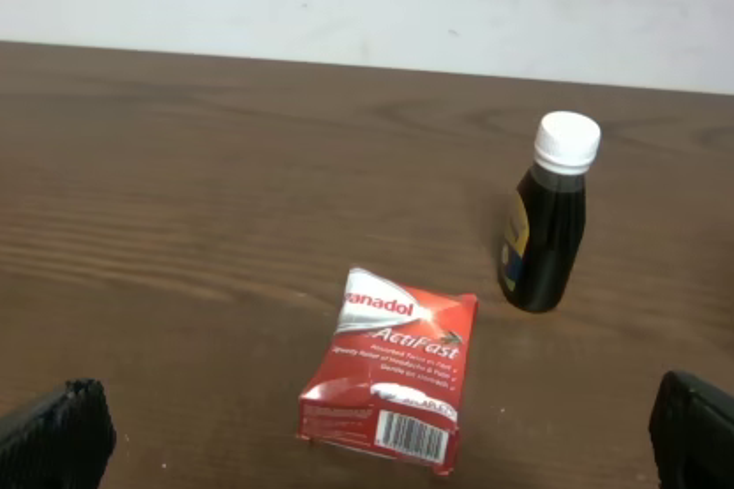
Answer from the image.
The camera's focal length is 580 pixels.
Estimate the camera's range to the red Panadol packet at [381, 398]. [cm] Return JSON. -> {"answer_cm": 24.1}
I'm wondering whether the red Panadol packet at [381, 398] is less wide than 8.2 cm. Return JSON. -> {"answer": true}
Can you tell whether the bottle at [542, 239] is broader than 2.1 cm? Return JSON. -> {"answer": true}
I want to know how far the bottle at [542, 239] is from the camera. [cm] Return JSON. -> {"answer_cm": 29.6}
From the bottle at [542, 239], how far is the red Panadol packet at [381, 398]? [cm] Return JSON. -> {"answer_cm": 11.9}
